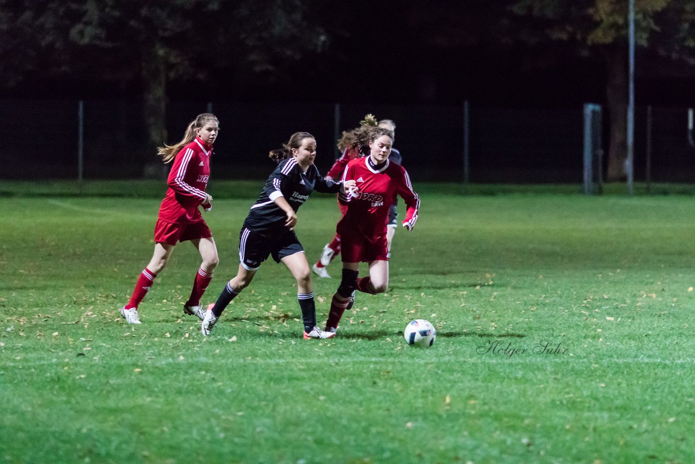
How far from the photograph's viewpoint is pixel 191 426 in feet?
35.7

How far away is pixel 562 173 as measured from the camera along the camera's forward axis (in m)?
70.4

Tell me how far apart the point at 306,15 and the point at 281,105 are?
7.29m

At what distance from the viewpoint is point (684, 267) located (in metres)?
26.6

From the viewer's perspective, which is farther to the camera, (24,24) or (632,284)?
(24,24)

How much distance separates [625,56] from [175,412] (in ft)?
204

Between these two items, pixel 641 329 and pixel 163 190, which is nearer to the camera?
pixel 641 329

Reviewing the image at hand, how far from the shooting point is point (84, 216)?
4159cm

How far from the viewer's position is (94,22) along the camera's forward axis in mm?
61000

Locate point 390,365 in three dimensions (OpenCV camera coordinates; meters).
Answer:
(0.28, 0.89, 13.91)

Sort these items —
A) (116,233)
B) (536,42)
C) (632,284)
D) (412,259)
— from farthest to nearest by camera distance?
(536,42)
(116,233)
(412,259)
(632,284)

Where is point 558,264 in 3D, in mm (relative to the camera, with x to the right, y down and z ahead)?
(2768, 423, 27234)

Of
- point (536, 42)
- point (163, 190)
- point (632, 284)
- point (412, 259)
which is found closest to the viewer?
point (632, 284)

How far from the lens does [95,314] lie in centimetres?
1853

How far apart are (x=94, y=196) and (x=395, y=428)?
42412 mm

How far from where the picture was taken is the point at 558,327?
17.4 meters

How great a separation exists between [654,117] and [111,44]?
78.0 ft

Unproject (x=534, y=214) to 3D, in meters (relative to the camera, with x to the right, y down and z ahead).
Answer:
(4.03, -0.37, 44.87)

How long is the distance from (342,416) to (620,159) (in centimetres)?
6128

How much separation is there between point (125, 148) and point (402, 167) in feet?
170

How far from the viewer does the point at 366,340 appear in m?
16.1

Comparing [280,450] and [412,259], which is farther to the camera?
[412,259]

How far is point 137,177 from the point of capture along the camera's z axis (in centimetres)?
6719
